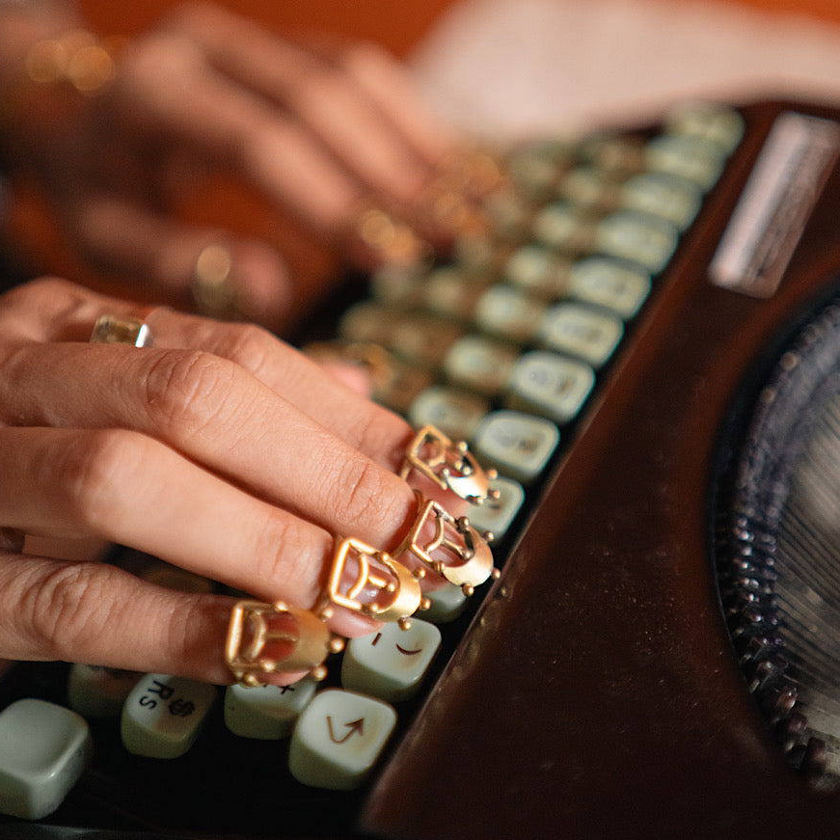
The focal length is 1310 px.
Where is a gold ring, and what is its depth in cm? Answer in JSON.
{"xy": [276, 641], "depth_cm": 15.7}
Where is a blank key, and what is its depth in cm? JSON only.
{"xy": [31, 758], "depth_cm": 15.9}
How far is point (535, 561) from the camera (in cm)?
17.3
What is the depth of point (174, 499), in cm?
15.7
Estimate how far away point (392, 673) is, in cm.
16.2
